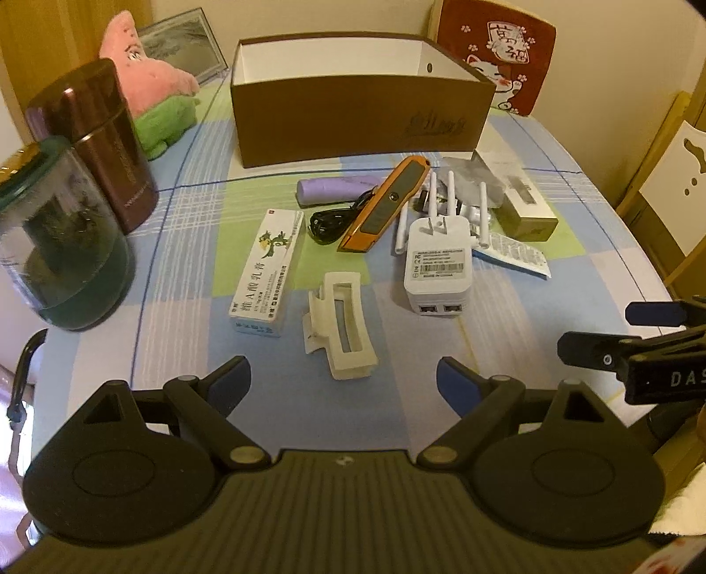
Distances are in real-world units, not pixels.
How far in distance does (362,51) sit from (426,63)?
12.0 cm

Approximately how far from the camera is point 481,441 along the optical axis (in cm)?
6.3

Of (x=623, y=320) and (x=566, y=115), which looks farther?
(x=566, y=115)

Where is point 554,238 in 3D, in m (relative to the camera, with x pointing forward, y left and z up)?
(0.352, -0.268, 0.053)

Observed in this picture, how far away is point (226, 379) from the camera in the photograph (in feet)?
0.36

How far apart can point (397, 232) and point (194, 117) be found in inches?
14.67

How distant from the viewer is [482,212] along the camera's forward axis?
1.040ft

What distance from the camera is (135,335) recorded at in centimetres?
24.9

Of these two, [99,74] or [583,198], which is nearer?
[99,74]

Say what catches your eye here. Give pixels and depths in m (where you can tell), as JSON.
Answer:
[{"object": "green-tinted jar", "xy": [58, 238]}, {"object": "coiled black cable", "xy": [329, 221]}, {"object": "dark red canister", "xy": [102, 145], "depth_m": 0.233}, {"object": "orange utility knife", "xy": [384, 204], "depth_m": 0.321}, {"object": "white wifi extender", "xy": [435, 265], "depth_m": 0.265}, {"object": "checked tablecloth", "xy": [574, 229], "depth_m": 0.365}]

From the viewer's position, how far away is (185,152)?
408 mm

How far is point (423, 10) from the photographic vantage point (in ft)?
1.86

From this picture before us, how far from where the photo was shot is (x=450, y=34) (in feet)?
1.48

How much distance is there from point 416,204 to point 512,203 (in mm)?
113

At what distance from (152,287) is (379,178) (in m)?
0.28

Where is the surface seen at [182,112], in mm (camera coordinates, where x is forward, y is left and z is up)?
(385, 232, 241)

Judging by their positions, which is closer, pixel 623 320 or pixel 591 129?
pixel 623 320

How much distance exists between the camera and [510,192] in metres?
0.34
